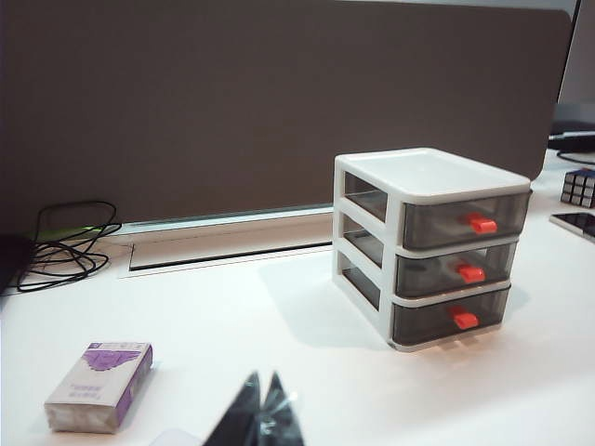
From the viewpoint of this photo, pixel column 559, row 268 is 22.6 inches away.
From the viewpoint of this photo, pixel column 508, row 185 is 14.8 inches away.
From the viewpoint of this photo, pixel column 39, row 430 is 12.8 inches away.
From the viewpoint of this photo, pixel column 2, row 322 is 18.2 inches away.
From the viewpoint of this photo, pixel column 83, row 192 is 25.2 inches away.
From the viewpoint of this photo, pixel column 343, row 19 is 25.3 inches away.
